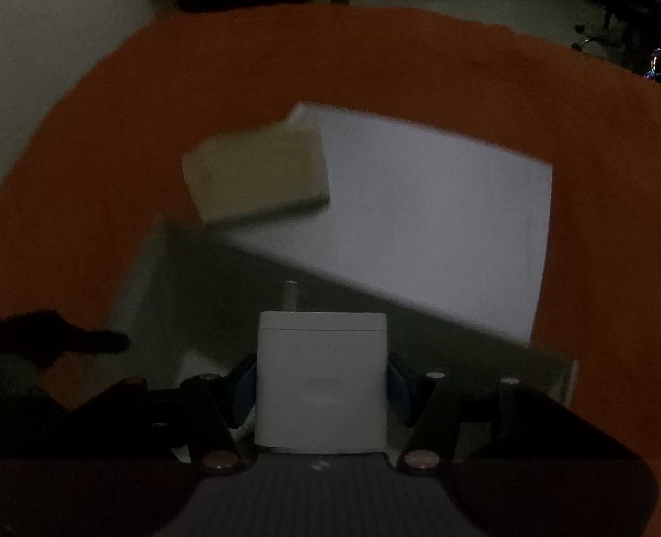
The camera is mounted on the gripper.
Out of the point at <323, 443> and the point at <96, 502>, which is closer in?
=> point at <96, 502>
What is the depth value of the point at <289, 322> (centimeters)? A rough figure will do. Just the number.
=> 13
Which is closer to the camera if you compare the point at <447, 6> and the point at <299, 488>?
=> point at <299, 488>
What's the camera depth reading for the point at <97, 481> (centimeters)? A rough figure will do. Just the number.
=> 4
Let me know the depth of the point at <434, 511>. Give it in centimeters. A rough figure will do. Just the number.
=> 4
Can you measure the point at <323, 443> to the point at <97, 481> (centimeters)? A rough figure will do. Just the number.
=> 9
